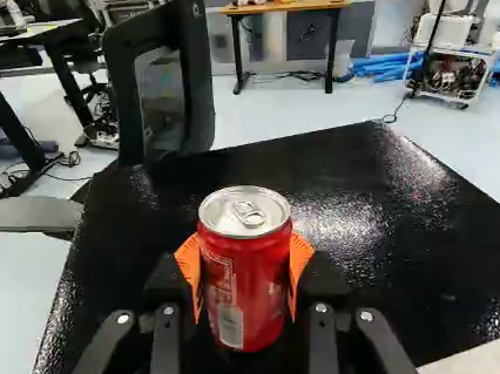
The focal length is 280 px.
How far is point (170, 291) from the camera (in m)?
0.135
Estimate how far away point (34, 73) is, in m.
3.781
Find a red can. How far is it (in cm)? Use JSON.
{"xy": [245, 226], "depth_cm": 15.7}
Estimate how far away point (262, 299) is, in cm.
17.4
